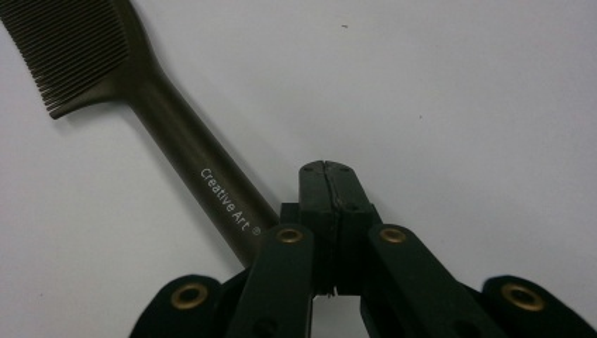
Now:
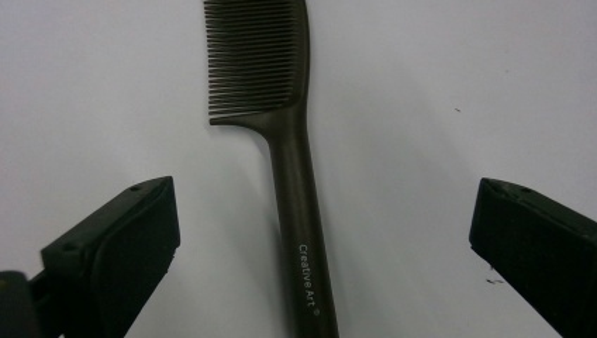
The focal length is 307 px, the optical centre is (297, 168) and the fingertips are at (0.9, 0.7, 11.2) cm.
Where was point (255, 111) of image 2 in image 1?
[94, 82]
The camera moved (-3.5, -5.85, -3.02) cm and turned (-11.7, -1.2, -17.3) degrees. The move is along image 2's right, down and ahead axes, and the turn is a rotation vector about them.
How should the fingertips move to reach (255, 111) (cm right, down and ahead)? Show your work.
Match in image 1: (94, 82)
Lens distortion: small
Without the rotation = (94, 82) rotated by (11.7, 1.2, 17.3) degrees = (130, -52)
Parallax in y = -52 − 111 = -163 px
Pixels from centre = -52 − 168 = -220 px
Depth = (focal length × move down − pixels from centre × move ahead) ÷ parallax = (307 × (-5.85) − (-220) × (-3.02)) ÷ (-163) = (-1795.95 − 664.4) ÷ (-163) = -2460.35 ÷ (-163) = 15.1 cm
Right of the camera = (x − centre x) × depth ÷ focal length = (255 − 297) × 15.1 ÷ 307 = -2.1 cm
Down from the camera = (y − centre y) × depth ÷ focal length = (111 − 168) × 15.1 ÷ 307 = -2.8 cm
From the fingertips = (right, down, depth) − fingertips = (-2.1, -2.8, 15.1) − (0.9, 0.7, 11.2) = (-3.0, -3.5, 3.9) cm
Would closing now pinch that exact spot? no
